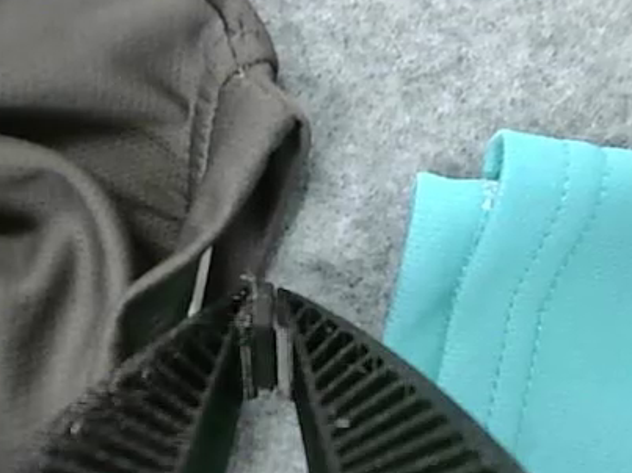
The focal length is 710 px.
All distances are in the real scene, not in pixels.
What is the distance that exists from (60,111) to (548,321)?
0.310 ft

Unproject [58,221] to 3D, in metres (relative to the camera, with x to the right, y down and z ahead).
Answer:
(-0.044, -0.003, 0.123)

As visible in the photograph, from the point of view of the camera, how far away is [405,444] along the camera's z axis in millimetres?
89

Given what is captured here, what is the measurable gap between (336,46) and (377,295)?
1.92 inches

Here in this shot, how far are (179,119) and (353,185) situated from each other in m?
0.035

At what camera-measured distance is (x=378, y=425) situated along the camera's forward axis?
0.092 m

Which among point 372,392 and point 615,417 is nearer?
point 372,392

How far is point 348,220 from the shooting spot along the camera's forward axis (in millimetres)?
138

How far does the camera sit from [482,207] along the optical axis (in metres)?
0.127

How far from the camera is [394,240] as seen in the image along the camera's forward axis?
0.455 ft

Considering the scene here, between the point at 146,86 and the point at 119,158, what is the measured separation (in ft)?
0.049

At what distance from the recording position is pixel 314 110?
0.136 meters

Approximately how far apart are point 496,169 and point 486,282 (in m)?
0.020

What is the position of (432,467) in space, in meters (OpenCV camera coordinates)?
(0.013, 0.026, 0.085)

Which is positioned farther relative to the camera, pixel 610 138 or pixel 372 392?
pixel 610 138

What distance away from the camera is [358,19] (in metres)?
0.135

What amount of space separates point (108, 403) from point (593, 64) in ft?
0.346

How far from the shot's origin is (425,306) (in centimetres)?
13.1

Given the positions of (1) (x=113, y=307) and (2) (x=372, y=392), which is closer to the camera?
(2) (x=372, y=392)

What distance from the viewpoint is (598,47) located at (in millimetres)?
136

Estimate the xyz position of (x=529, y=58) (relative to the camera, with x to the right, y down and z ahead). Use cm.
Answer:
(4.1, -3.4, 13.6)
